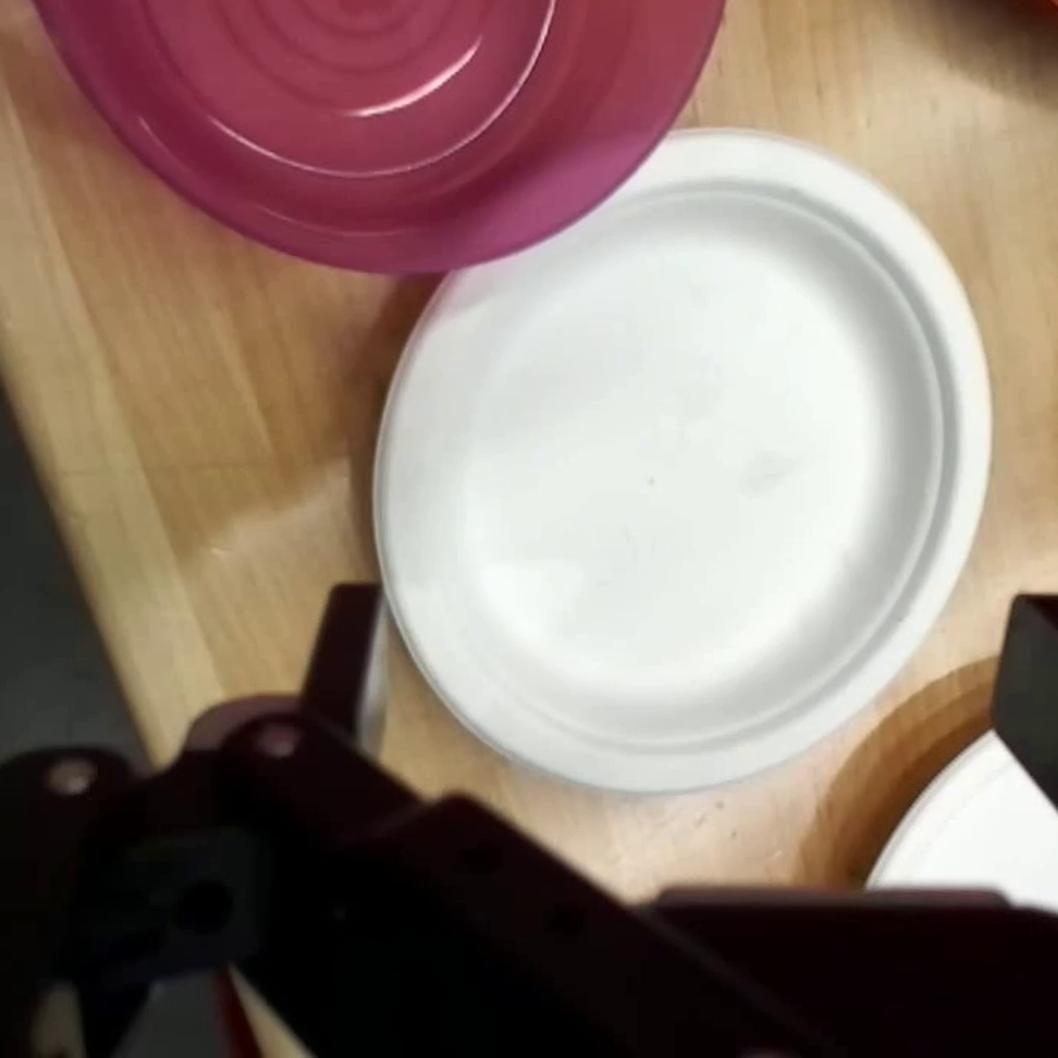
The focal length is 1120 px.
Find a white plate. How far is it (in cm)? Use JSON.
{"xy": [660, 477], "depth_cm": 26.4}
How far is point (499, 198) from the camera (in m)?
0.210
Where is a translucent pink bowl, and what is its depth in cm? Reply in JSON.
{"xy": [368, 124], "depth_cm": 22.6}
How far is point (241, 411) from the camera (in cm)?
23.2
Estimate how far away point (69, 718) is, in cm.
122.8
